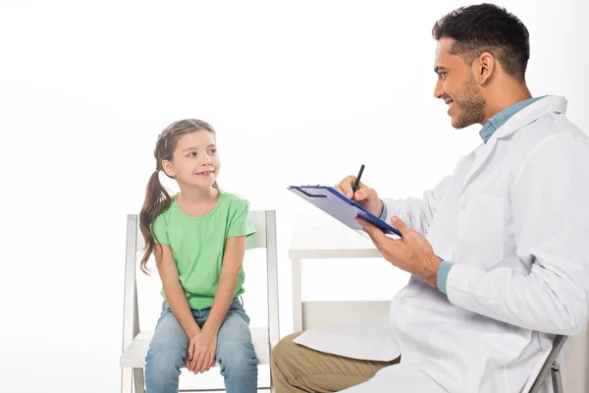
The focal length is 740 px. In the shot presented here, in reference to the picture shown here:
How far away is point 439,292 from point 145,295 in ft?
7.33

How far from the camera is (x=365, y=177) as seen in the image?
143 inches

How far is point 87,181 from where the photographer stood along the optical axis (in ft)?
11.9

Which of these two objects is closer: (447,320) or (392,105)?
(447,320)

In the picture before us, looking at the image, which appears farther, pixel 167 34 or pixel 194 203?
pixel 167 34

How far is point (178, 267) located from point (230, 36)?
1.57 metres

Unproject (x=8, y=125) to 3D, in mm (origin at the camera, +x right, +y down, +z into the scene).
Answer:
(-1396, -347, 3588)

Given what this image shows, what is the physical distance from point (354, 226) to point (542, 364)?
1.89 ft

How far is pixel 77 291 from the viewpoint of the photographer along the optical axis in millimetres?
3645

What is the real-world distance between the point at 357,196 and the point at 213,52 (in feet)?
5.86

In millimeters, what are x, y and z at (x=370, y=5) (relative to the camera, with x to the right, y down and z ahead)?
(365, -917, 3531)

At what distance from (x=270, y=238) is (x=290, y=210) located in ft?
4.16

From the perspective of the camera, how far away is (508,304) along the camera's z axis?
1.38 m

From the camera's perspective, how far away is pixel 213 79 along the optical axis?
3564mm

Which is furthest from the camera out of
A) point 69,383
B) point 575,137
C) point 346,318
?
point 69,383

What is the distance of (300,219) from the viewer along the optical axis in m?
2.41

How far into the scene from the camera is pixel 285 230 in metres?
3.72

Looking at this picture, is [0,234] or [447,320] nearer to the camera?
[447,320]

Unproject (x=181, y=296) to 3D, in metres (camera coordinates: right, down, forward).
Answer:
(-0.35, 0.31, 2.27)

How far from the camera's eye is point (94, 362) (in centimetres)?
338

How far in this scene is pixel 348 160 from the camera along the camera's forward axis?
3639 millimetres

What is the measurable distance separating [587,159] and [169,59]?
2.50 meters

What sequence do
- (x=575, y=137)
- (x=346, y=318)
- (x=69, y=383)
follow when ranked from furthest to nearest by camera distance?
(x=69, y=383) > (x=346, y=318) > (x=575, y=137)
